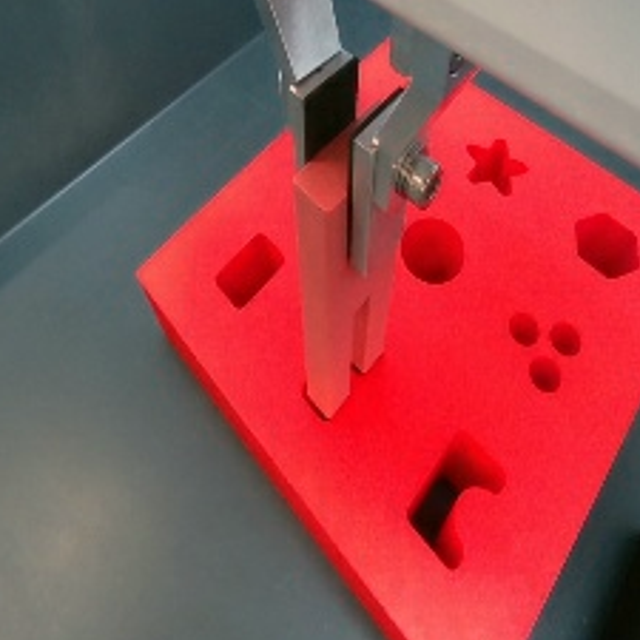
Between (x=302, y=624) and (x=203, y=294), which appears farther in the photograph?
(x=203, y=294)

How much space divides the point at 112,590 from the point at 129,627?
0.058ft

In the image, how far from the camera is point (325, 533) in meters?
0.192

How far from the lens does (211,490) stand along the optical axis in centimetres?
24.7

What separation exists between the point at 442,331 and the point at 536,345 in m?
0.046

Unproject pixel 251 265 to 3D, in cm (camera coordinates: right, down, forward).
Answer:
(-4.0, -2.4, 26.4)

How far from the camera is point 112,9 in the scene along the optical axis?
33.2cm

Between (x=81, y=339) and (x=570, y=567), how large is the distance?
304 millimetres

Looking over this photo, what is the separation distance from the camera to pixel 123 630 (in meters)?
0.220

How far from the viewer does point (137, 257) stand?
31.9 centimetres

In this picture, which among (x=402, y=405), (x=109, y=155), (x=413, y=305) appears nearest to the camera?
(x=402, y=405)

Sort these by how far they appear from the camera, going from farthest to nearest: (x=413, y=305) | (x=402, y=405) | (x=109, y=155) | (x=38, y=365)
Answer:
(x=109, y=155), (x=38, y=365), (x=413, y=305), (x=402, y=405)

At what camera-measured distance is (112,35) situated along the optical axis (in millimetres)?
338

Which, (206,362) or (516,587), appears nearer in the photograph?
(516,587)

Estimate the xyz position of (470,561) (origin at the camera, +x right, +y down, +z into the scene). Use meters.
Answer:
(0.061, 0.074, 0.179)

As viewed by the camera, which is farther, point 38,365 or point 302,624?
point 38,365

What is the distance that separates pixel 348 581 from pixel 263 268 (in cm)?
14.0

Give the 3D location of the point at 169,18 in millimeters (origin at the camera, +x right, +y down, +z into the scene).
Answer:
(-123, -186, 361)

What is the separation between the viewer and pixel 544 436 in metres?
0.199

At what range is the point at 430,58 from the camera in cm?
9.4

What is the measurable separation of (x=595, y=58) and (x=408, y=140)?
50 millimetres

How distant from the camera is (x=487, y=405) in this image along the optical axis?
0.206 m

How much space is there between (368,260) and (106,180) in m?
0.287
